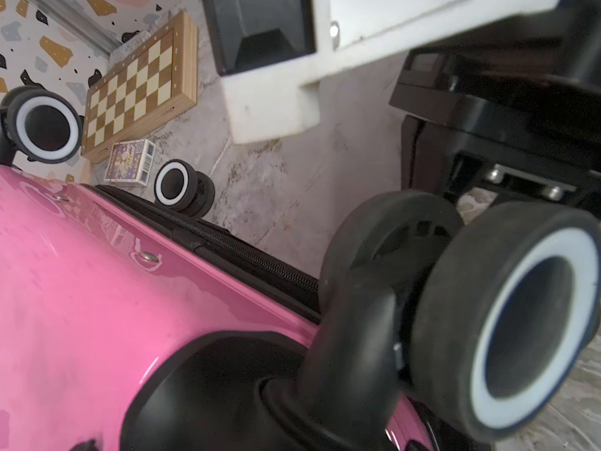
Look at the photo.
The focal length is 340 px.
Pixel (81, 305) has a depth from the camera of 4 inches.
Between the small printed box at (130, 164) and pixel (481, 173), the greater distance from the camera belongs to the small printed box at (130, 164).
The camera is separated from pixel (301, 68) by 4 inches.
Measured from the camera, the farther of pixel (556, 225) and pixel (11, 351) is pixel (11, 351).
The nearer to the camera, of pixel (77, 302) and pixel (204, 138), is pixel (77, 302).
